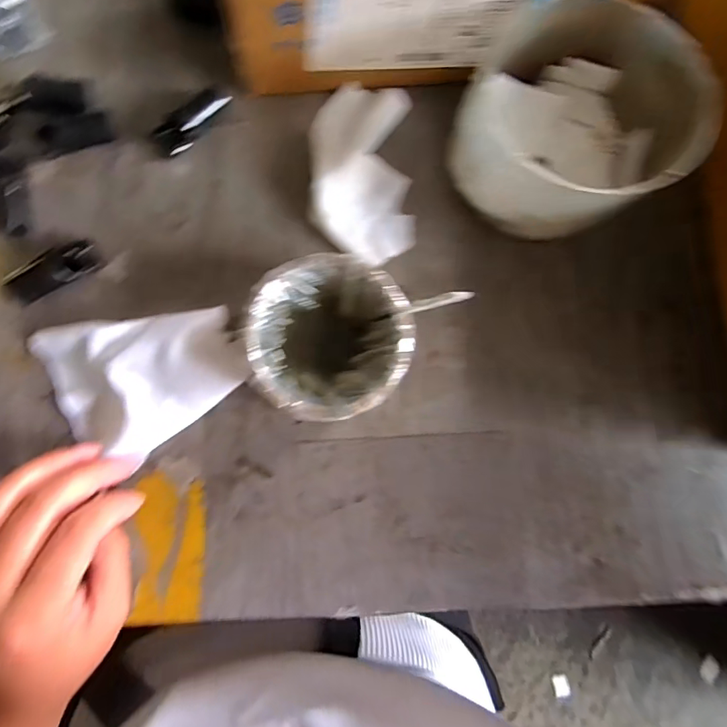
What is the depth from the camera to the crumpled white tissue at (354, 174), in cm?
30.8
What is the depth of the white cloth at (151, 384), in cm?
27.8
